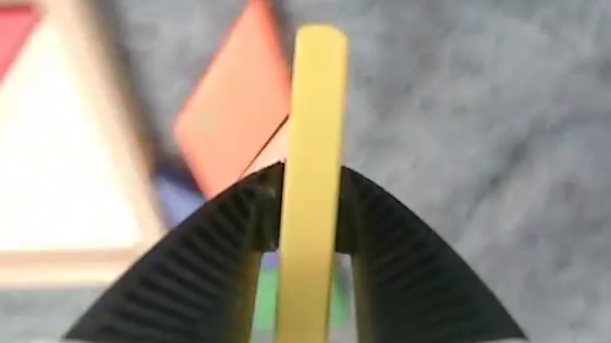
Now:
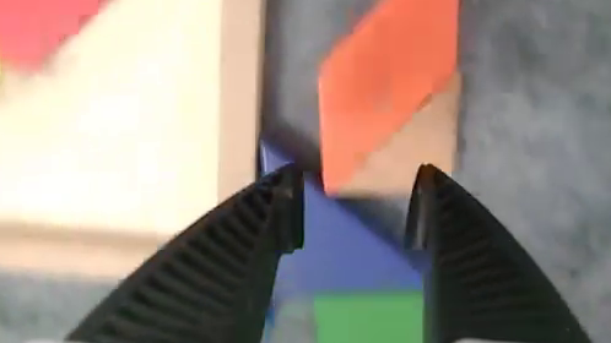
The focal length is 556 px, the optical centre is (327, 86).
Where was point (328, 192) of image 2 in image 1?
hidden
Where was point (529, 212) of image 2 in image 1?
[402, 194]
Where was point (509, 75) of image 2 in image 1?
[352, 97]
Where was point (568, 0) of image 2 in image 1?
[385, 32]
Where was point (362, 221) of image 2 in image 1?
hidden
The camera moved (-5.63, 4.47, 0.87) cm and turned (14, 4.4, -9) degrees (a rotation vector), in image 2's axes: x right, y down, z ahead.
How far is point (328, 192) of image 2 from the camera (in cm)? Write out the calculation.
Same point in image 1: hidden, so can't triangulate
Depth by eye ~ 15.7 cm
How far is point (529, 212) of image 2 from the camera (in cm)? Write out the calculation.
Same point in image 1: (402, 194)
Lens distortion: small
With the camera's turn undone = (402, 194) rotated by (-14, -4.4, 9) degrees = (333, 352)
Disparity in x = 333 - 529 = -196 px
Pixels from centre = 333 - 327 = 6 px
Depth = (focal length * move right - pixels from centre * move ahead) / disparity = (556 * (-5.63) - 6 * 0.87) / (-196) = (-3130.28 - 5.22) / (-196) = -3135.5 / (-196) = 16.0 cm
